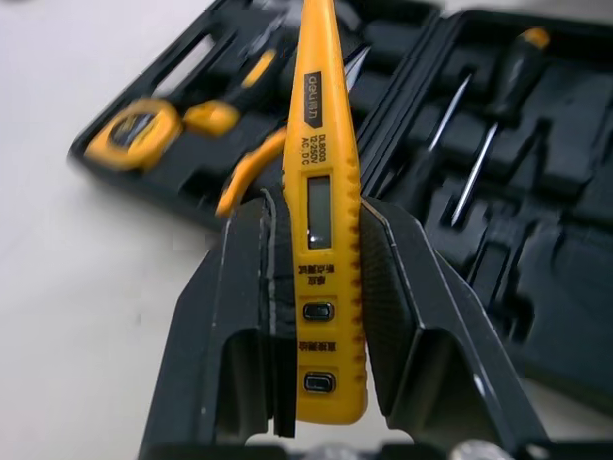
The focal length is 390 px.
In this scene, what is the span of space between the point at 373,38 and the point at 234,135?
138 mm

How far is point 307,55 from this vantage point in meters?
0.097

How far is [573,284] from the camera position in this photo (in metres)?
0.190

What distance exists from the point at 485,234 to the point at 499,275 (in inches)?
0.97

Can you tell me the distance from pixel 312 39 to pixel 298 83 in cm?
1.3

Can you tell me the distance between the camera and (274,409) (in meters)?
0.064

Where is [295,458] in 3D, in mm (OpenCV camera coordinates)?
(-1, 30, 51)

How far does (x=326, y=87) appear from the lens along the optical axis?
9.2 centimetres

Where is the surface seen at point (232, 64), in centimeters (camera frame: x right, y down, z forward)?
(-5.5, -12.2, 28.9)

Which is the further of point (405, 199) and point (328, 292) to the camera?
point (405, 199)

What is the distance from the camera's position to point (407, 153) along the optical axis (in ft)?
0.823

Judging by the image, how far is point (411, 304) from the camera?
5.9 centimetres

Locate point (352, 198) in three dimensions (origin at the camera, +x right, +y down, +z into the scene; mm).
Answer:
(10, -7, 84)

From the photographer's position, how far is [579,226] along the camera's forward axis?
0.209 meters

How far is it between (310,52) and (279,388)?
0.253ft

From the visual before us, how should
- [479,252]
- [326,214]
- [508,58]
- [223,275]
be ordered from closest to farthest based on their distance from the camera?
1. [223,275]
2. [326,214]
3. [479,252]
4. [508,58]

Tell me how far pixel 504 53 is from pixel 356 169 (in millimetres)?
255

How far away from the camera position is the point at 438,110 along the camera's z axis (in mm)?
266

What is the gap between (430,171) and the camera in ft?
0.772

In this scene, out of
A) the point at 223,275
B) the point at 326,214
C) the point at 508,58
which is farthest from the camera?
the point at 508,58

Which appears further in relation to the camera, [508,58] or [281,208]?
[508,58]

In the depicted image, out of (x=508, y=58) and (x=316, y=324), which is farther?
(x=508, y=58)

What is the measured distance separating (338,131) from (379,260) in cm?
3.3
